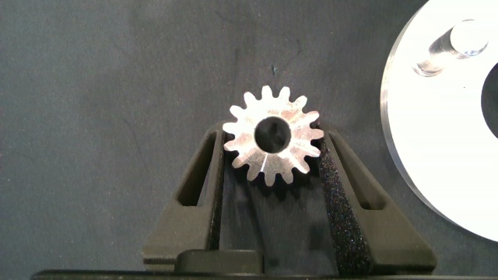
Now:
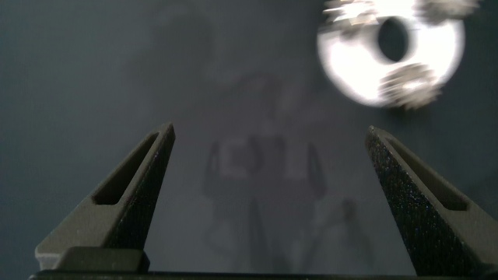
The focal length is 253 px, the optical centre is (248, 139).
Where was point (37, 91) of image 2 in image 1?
out of view
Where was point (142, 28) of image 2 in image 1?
[26, 67]
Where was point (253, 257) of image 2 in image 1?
out of view
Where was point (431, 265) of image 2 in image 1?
on the gripper
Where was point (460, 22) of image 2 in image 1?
out of view
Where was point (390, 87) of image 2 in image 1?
out of view
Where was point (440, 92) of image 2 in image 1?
out of view
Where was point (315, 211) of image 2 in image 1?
out of view
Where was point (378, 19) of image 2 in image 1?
out of view
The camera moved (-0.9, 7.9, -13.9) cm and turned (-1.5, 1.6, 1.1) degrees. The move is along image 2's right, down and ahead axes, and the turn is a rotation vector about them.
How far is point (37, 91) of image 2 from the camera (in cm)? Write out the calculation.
Same point in image 1: out of view, so can't triangulate
Depth by eye ≈ 26.8 cm
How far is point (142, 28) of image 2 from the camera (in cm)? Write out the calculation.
Same point in image 1: (26, 67)
Lens distortion: small
With the camera's turn undone = (26, 67) rotated by (1.5, -1.6, -1.1) degrees = (10, 62)
Disparity in x = 10 − 142 = -132 px
Pixels from centre = 10 − 248 = -238 px
Depth = (focal length × move right − pixels from centre × move ahead) / disparity = (253 × (-0.9) − (-238) × (-13.9)) / (-132) = (-227.7 − 3308.2) / (-132) = -3535.9 / (-132) = 26.8 cm
